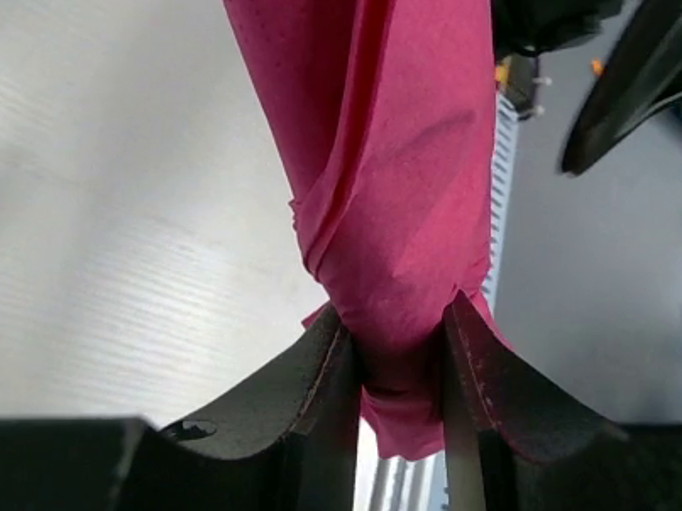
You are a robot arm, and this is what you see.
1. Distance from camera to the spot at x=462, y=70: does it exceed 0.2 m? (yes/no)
no
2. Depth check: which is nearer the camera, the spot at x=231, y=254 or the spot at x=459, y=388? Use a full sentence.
When the spot at x=231, y=254 and the spot at x=459, y=388 are compared by distance to the camera, the closer is the spot at x=459, y=388.
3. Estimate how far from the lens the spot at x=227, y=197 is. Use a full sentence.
The distance between the camera and the spot at x=227, y=197 comes out to 0.388 m.
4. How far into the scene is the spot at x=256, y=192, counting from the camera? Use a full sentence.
From the viewpoint of this photo, the spot at x=256, y=192 is 0.400 m away.
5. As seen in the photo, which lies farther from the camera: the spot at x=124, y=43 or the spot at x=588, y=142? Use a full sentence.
In this photo, of the spot at x=124, y=43 and the spot at x=588, y=142, the more distant one is the spot at x=124, y=43.
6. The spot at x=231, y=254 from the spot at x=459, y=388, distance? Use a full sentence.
As the crow flies, the spot at x=231, y=254 to the spot at x=459, y=388 is 0.305 m.
